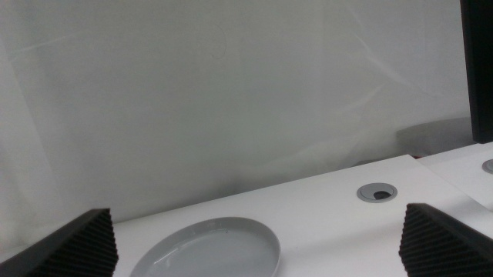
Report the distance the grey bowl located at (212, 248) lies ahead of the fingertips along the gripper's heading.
29.4 cm
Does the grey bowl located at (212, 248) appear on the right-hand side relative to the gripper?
no
